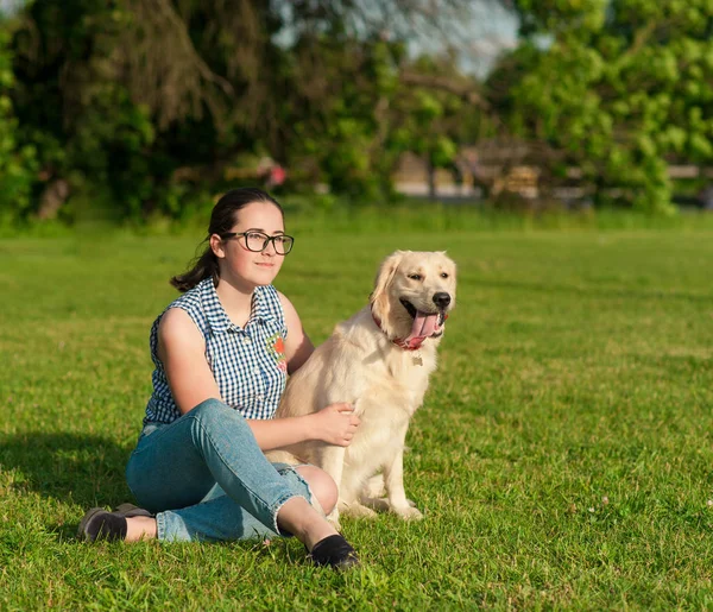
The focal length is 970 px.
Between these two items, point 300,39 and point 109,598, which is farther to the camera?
point 300,39

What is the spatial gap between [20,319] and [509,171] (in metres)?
20.0

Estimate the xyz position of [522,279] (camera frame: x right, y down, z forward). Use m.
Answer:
(2.56, -0.40, 14.95)

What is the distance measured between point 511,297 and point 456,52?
47.2 ft

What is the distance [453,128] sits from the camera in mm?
28734

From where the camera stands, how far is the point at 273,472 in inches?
142

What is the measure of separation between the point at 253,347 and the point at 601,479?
1.90 metres

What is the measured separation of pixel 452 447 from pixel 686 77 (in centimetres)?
2673

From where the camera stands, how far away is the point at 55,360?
8.15 metres

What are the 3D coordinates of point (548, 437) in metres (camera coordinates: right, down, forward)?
(1.13, 0.78, 5.71)

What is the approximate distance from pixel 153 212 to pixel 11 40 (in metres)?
5.60

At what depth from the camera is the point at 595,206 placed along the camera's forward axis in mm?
29641

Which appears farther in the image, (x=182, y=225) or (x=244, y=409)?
(x=182, y=225)

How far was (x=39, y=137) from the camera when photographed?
23391mm

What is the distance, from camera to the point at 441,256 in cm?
467

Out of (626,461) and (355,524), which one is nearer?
(355,524)

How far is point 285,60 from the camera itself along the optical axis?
24.2m

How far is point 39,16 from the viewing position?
2241 cm

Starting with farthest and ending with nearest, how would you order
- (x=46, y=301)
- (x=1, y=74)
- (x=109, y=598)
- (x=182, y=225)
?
(x=182, y=225) > (x=1, y=74) > (x=46, y=301) > (x=109, y=598)

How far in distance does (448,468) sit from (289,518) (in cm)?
178

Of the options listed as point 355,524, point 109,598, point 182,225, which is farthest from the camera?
point 182,225

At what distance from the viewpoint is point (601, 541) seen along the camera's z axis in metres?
3.86

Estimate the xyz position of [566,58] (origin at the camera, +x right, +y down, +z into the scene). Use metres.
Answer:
(5.93, -6.99, 27.33)
